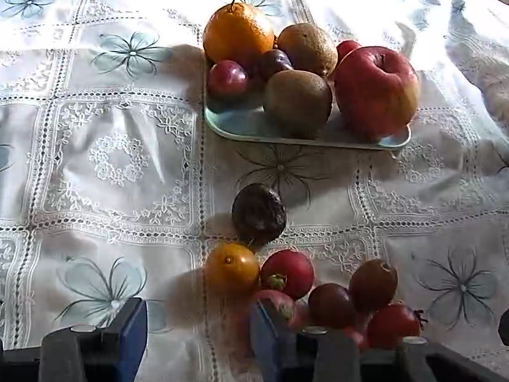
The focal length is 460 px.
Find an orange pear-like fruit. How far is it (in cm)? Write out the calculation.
Location: (238, 32)
Edges: (211, 63), (262, 12)
Size in pixels = sqrt((262 - 211)**2 + (63 - 12)**2) = 72 px
Real size ~ 6.9 cm
Depth = focal length * real size / size in pixels = 460 * 6.9 / 72 = 44.1 cm
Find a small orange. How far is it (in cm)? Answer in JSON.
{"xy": [231, 269], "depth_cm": 30.4}
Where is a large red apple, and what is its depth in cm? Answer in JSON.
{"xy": [375, 90], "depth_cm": 35.2}
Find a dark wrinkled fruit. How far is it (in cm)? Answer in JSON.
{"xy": [258, 213], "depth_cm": 34.4}
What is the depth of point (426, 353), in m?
0.085
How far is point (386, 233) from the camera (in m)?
0.353
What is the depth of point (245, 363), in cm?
28.7
